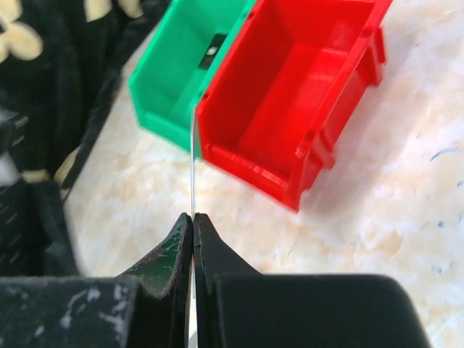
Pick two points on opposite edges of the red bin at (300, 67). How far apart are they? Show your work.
Actual size ≈ 12.7 cm
Edge pixels: (233, 44), (353, 111)
Size in pixels = √((353 - 233)² + (111 - 44)²) = 137 px
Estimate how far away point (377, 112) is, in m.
0.290
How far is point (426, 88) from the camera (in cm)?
27.3
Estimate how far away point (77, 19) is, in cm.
44.6
